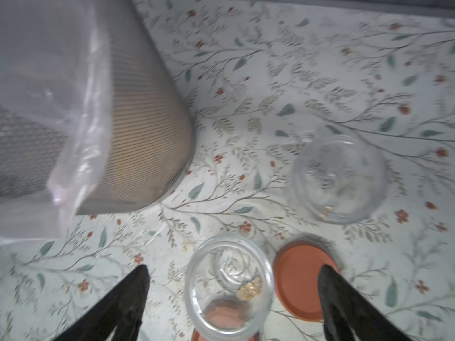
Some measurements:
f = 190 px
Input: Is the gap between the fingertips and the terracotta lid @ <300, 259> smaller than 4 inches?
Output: No.
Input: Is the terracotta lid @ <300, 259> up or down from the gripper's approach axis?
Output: Down.
